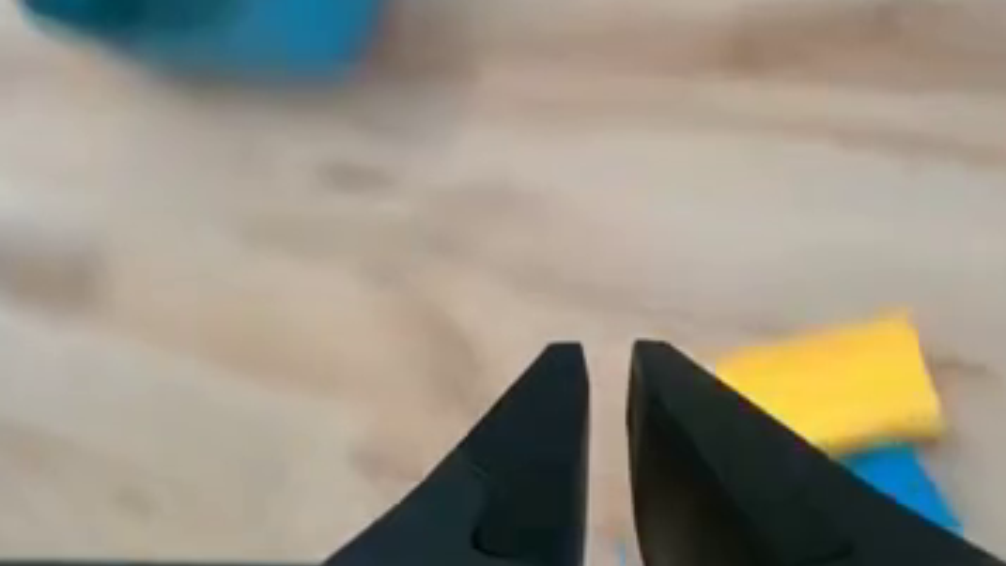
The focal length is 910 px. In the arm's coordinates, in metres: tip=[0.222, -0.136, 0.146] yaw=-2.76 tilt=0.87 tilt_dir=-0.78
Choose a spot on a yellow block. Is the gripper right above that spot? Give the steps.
Yellow block: pixel (827, 387)
Going straight down, the gripper lands at: (822, 516)
Offset right in the image ≈ 0.009 m
Offset up in the image ≈ 0.028 m
Image right, in the arm's axes = (cos(yaw), sin(yaw)) = (cos(-2.76), sin(-2.76)) = (-0.928, -0.372)
Image up, in the arm's axes = (-sin(yaw), cos(yaw)) = (0.372, -0.928)
Move = offset right * image right + offset up * image up = 0.009 * (-0.928, -0.372) + 0.028 * (0.372, -0.928) = (0.002, -0.029) m
Goal = tip + move = (0.222, -0.136) + (0.002, -0.029) = (0.224, -0.165) m
Distance to move = sqrt(0.002^2 + (-0.029)^2) = 0.029 m
Lined up (within 0.02 m)? 0.029 >= 0.02, so no
